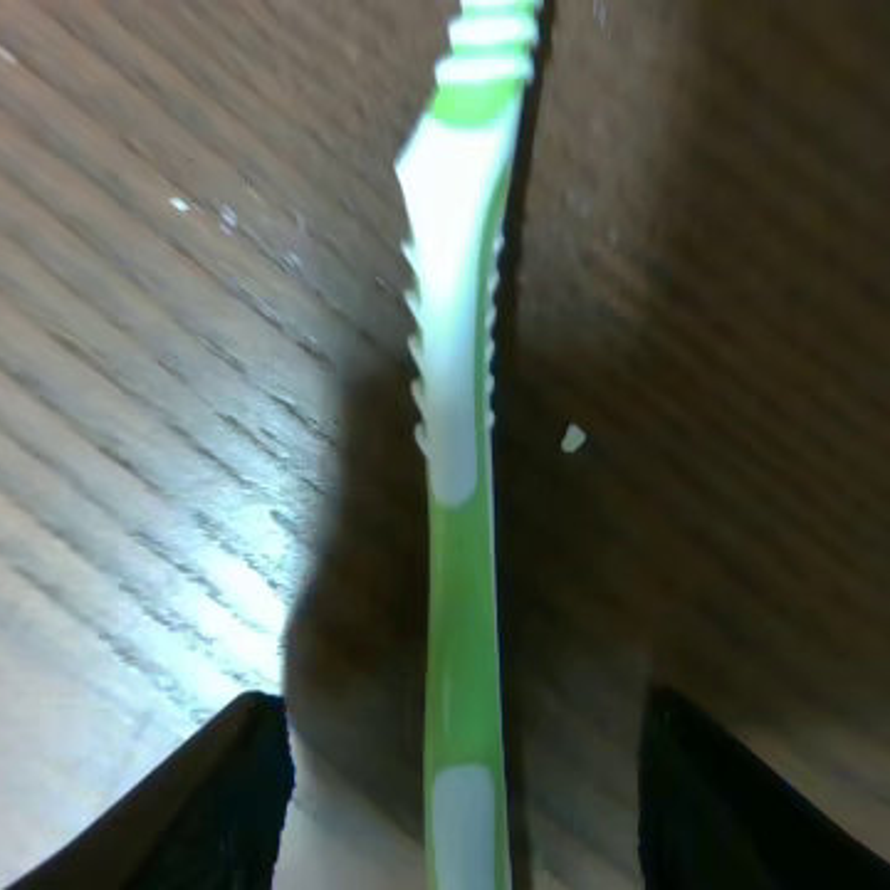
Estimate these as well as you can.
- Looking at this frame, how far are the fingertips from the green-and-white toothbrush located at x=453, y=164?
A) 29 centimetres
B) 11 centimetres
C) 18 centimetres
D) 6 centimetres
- D
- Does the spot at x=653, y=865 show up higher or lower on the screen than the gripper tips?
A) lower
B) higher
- A
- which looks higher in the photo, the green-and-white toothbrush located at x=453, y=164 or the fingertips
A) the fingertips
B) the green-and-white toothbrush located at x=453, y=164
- B
